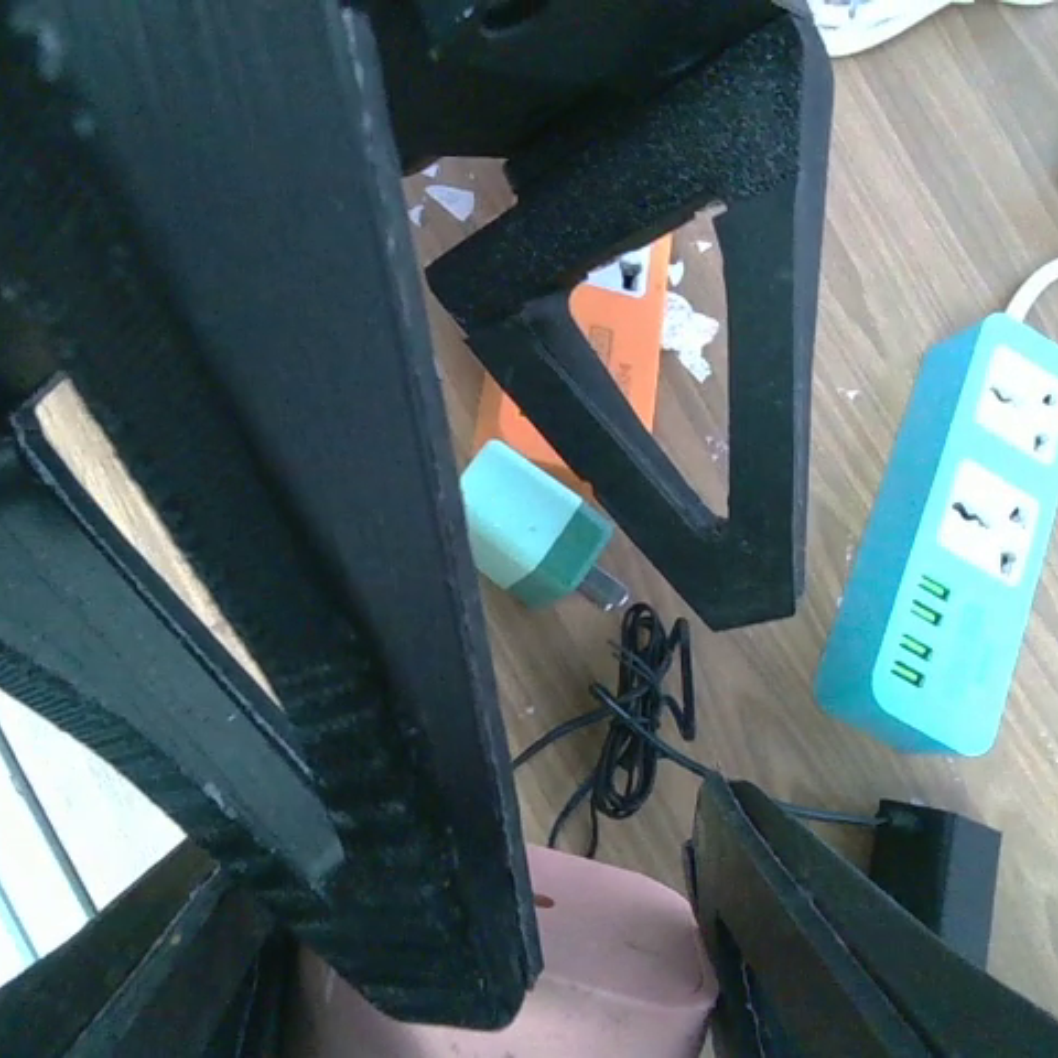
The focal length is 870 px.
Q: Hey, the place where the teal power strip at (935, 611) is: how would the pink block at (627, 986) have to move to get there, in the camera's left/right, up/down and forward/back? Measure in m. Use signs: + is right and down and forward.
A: (0.133, -0.016, 0.203)
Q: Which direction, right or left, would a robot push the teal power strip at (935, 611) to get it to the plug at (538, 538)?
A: left
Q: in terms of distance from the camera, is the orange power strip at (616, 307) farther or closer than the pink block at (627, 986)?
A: farther
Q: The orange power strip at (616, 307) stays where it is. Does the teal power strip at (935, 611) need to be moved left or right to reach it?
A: left
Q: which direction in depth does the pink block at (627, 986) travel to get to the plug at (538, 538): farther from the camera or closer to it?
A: farther
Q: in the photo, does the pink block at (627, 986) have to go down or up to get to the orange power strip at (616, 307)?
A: up
